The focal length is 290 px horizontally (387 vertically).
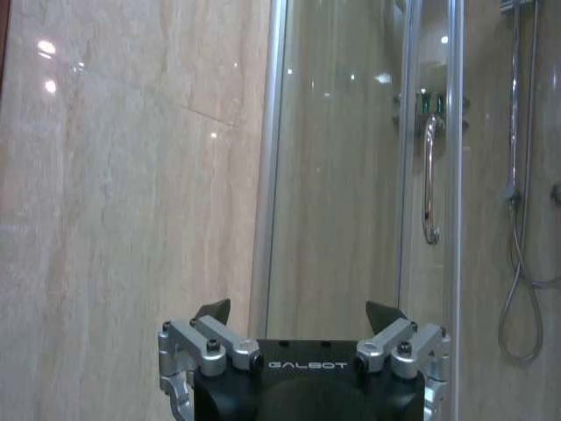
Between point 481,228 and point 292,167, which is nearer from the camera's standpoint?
point 292,167

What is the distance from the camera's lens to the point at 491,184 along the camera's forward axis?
3.386 ft

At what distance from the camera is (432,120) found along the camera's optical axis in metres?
0.455

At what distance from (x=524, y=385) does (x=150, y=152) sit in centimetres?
119.9

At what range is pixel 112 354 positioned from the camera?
496 millimetres

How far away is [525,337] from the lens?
918 mm

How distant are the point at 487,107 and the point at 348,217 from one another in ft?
2.842

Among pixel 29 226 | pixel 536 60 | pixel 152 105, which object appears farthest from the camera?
pixel 536 60

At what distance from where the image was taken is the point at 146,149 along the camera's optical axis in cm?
52.8

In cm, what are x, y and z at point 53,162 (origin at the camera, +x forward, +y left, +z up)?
(44.7, 35.8, 5.9)

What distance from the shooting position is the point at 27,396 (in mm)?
430

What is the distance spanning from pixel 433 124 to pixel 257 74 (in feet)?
1.306

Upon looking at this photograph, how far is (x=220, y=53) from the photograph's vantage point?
615mm

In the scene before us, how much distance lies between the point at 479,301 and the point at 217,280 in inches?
37.52

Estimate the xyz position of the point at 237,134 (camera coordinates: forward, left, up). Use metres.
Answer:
(0.644, 0.100, 0.132)

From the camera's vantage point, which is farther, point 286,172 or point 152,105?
point 286,172

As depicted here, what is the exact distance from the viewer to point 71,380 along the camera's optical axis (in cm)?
46.1

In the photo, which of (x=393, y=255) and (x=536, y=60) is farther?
(x=536, y=60)

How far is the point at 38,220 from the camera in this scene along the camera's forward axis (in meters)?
0.436

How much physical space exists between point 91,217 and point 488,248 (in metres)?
1.194

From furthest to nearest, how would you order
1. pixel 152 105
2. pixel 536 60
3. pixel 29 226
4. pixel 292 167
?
pixel 536 60
pixel 292 167
pixel 152 105
pixel 29 226

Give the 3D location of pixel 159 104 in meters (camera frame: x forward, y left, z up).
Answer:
(0.541, 0.232, 0.154)

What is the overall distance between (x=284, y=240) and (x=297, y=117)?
0.228 m
